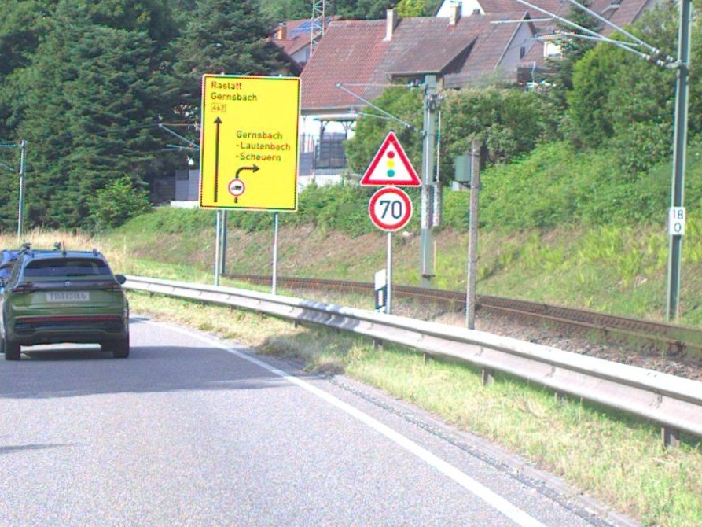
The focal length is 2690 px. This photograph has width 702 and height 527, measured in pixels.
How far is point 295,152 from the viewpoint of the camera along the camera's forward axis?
180 feet

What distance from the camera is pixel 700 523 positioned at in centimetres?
1335

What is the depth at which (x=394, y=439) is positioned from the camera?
1965 cm

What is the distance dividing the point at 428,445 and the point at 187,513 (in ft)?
15.5

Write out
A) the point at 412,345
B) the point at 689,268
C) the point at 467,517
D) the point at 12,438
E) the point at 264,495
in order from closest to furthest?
the point at 467,517 < the point at 264,495 < the point at 12,438 < the point at 412,345 < the point at 689,268

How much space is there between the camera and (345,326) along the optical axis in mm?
35809

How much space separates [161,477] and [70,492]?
3.30ft

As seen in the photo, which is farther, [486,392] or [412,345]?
[412,345]

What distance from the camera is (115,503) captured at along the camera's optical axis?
49.9ft

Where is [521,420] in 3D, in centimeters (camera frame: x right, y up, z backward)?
(124, -113, -1961)

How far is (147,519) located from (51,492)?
5.17 ft

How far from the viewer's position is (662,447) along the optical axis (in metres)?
16.0

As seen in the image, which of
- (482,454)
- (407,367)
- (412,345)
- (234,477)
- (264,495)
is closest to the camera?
(264,495)

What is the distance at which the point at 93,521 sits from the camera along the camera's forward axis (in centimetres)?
1426

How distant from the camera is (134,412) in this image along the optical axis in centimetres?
2278

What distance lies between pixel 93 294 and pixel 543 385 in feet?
50.1

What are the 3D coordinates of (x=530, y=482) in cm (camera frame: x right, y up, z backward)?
(107, -130, -1612)

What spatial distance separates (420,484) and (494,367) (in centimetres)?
868

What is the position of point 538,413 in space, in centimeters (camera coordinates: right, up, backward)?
(136, -108, -1971)

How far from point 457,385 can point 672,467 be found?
8969 millimetres

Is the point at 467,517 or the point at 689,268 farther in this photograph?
the point at 689,268

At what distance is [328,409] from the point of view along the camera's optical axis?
2287 cm

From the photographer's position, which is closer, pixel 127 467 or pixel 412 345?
pixel 127 467
